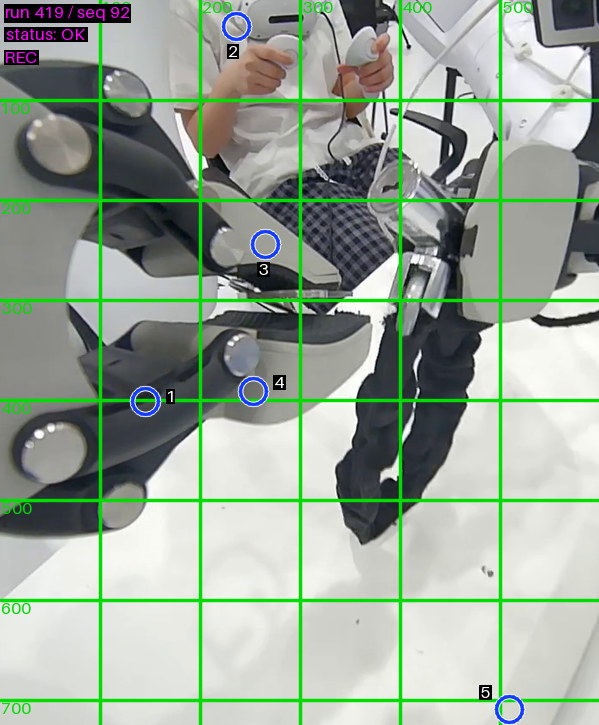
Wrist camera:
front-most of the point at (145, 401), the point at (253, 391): The point at (145, 401).
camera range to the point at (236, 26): 714 millimeters.
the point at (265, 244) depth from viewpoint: 98 millimeters.
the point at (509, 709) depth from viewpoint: 267 millimeters.
